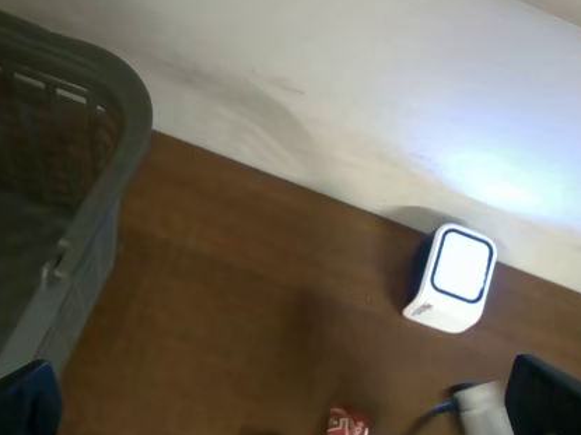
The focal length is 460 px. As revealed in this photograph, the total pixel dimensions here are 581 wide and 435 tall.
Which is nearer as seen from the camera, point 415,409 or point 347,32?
point 347,32

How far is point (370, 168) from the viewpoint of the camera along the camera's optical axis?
0.604 metres

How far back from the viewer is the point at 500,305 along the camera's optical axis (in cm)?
66.7

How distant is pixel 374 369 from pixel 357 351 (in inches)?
1.21

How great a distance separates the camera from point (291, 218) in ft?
2.135

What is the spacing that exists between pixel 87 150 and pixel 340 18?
0.882 ft

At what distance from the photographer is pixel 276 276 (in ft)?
1.985

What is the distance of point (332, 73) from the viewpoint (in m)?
0.488

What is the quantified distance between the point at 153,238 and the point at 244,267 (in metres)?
0.124

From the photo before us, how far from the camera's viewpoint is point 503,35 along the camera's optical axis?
1.312 ft

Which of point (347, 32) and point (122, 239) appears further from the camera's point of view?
point (122, 239)

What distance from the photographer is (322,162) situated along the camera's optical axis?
0.622 meters

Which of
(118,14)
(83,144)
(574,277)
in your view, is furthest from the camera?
(574,277)

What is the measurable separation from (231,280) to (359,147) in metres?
0.235

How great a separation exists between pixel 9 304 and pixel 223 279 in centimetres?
24.0

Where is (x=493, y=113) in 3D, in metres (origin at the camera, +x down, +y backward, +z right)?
(-0.108, -0.474, 0.211)

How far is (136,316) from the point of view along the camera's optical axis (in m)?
0.539

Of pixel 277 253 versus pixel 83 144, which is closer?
pixel 83 144

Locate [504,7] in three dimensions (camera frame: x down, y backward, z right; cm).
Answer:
(-17.5, -37.9, 17.8)

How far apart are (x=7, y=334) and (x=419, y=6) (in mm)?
518

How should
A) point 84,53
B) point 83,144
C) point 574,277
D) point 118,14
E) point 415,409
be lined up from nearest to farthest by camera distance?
point 84,53 → point 83,144 → point 118,14 → point 415,409 → point 574,277

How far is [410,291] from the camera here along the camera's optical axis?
2.061ft

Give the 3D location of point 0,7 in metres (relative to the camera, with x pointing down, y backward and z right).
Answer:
(-0.252, -0.540, -0.348)
